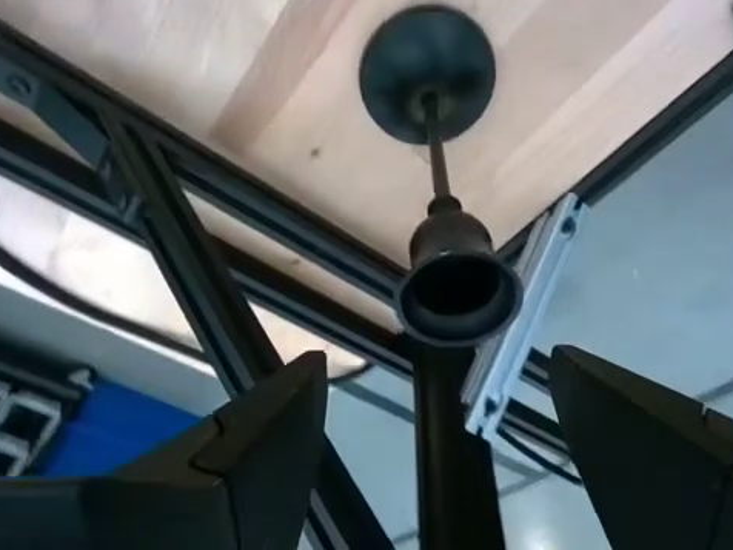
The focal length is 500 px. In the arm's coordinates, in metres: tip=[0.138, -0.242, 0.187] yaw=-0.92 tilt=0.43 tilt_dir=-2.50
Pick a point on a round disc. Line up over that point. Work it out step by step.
Round disc: at (427, 56)
Spot straight below the gripper: (426, 245)
Offset right in the picture ≈ 0.008 m
Offset up in the picture ≈ -0.005 m (measured in the arm's xy plane; from this camera angle, the point appears above the landing spot)
Picture right, in the arm's axes = (cos(yaw), sin(yaw)) = (cos(-0.92), sin(-0.92)) = (0.606, -0.796)
Picture up, in the arm's axes = (-sin(yaw), cos(yaw)) = (0.796, 0.606)
Move = offset right * picture right + offset up * picture up = 0.008 * (0.606, -0.796) + (-0.005) * (0.796, 0.606) = (0.001, -0.009) m
Target = tip + move = (0.138, -0.242) + (0.001, -0.009) = (0.139, -0.251) m
Length of the move = sqrt(0.001^2 + (-0.009)^2) = 0.009 m
Already lined up (within 0.02 m)? 0.009 < 0.02, so yes
